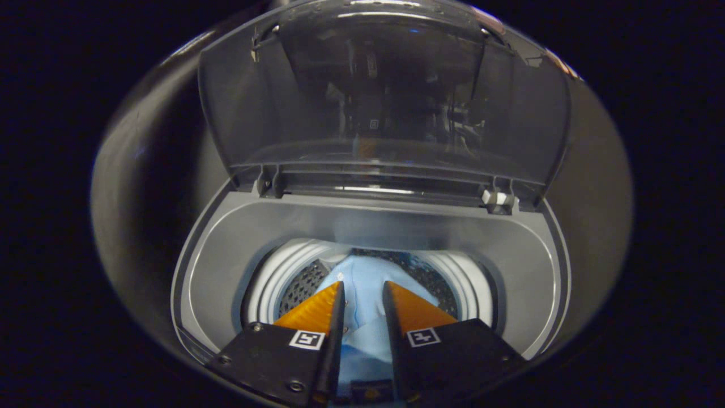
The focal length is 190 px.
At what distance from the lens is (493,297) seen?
0.455 ft

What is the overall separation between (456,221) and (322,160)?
0.129 meters

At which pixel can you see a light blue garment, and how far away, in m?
[362,277], 0.160 m

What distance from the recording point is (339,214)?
15.6 cm

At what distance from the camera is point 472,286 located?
0.501 feet

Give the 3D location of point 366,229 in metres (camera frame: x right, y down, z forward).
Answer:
(-0.001, 0.019, 0.167)

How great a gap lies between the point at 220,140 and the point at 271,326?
7.76 inches

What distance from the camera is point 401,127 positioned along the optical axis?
12.4 centimetres

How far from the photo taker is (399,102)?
10.9 centimetres

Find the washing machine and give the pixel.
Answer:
(370, 238)

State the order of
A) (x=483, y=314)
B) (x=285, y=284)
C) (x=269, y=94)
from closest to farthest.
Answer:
(x=269, y=94) → (x=483, y=314) → (x=285, y=284)

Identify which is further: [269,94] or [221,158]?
[221,158]

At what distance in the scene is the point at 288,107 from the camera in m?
0.116

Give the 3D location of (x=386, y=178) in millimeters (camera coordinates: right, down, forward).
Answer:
(15, -32, 155)

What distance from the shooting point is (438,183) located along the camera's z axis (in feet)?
0.490

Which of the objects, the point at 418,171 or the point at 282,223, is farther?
the point at 282,223

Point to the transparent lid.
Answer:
(385, 97)

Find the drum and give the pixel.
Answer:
[294,277]

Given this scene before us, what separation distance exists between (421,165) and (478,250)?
0.113 meters

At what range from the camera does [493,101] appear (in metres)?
0.090

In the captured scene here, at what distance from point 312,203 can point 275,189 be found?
4.4cm
